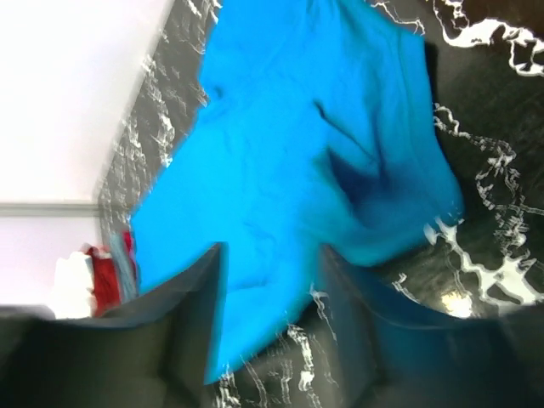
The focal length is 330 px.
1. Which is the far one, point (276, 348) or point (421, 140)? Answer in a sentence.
It would be point (276, 348).
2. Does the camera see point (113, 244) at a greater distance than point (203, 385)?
Yes.
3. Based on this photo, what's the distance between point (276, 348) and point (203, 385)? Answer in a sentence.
I'd say 26.0 centimetres.
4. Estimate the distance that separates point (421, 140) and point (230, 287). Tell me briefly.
Just about 27.4 centimetres.
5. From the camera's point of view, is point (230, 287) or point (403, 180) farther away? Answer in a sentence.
That's point (230, 287).
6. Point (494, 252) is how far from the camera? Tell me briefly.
Maybe 19.5 centimetres.
